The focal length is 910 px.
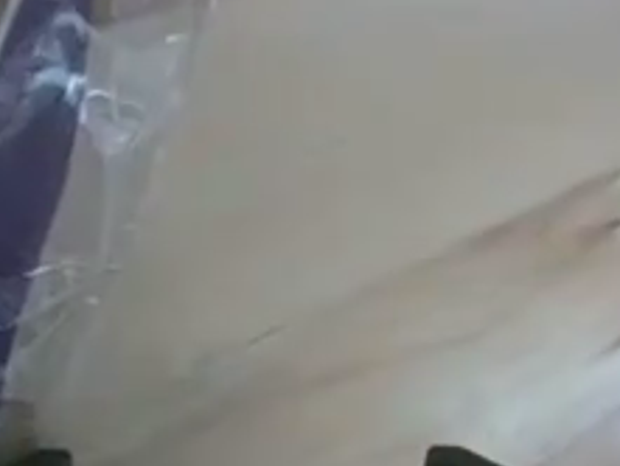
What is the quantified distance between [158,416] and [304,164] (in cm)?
3.7

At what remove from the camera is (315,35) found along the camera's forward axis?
11.5 cm

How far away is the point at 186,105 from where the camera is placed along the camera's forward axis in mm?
103

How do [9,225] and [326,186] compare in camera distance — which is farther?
[326,186]

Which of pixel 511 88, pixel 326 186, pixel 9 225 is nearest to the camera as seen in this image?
pixel 9 225

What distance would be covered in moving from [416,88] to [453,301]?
3.5cm

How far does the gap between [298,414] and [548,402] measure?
0.063 metres

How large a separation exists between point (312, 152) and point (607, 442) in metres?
0.106

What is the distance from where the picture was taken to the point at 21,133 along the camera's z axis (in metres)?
0.090

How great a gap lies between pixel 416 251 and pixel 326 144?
0.026 meters

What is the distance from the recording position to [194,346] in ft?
0.363

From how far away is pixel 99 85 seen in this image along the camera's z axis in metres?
0.095

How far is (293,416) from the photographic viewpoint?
0.410 ft

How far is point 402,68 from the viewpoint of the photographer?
12.7 cm

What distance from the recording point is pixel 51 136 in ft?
0.302

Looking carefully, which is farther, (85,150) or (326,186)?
(326,186)

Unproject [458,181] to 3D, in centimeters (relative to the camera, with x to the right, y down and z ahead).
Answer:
(2.1, -0.7, 14.0)

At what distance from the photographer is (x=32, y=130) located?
0.090 metres

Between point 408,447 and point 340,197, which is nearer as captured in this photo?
point 340,197

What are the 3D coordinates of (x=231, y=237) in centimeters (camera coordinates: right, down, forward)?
(-1.0, 0.1, 11.1)

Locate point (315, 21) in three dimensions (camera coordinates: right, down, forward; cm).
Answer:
(0.0, -2.5, 11.5)

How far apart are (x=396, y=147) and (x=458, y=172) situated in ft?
0.048

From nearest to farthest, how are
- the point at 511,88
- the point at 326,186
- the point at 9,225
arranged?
1. the point at 9,225
2. the point at 326,186
3. the point at 511,88
